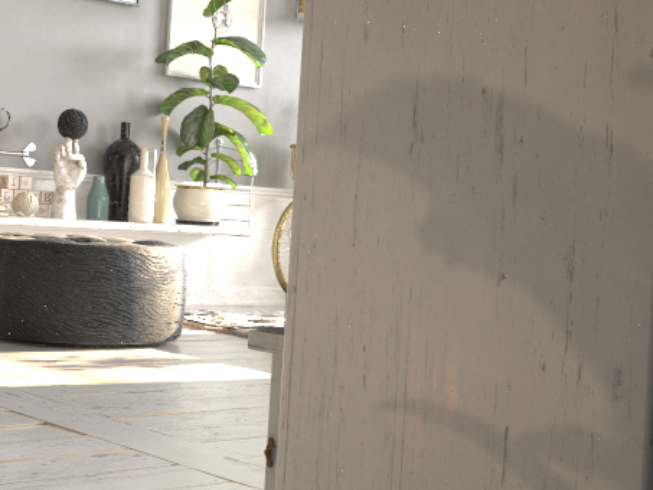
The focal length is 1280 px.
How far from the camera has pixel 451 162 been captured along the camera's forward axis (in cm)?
113

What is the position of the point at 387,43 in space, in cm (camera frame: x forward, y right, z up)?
(119, 6, 19)

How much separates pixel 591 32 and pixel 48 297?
10.6 ft

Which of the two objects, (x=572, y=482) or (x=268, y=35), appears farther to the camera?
(x=268, y=35)

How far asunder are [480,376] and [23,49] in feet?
15.6

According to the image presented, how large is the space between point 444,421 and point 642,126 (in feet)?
1.03

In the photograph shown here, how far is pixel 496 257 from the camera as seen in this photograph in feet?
3.56

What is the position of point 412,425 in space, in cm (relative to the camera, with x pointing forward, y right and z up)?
(115, 8, -16)

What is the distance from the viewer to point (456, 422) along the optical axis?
1114 mm

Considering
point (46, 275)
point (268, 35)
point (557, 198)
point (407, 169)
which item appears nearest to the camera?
point (557, 198)

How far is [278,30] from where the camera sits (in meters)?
6.49

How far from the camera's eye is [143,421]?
282 cm

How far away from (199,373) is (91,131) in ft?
7.85

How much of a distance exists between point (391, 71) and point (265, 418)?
6.15ft

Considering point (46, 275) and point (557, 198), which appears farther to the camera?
point (46, 275)

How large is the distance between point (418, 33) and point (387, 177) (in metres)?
0.14

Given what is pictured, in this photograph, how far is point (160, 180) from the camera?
5753mm

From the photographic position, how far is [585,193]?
102 centimetres

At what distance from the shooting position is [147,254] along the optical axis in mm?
4166

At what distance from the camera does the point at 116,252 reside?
4096 mm

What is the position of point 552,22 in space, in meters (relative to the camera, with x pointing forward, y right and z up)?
(1.05, 0.19, 0.18)

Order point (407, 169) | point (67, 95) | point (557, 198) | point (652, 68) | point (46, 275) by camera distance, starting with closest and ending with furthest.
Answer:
point (652, 68) → point (557, 198) → point (407, 169) → point (46, 275) → point (67, 95)
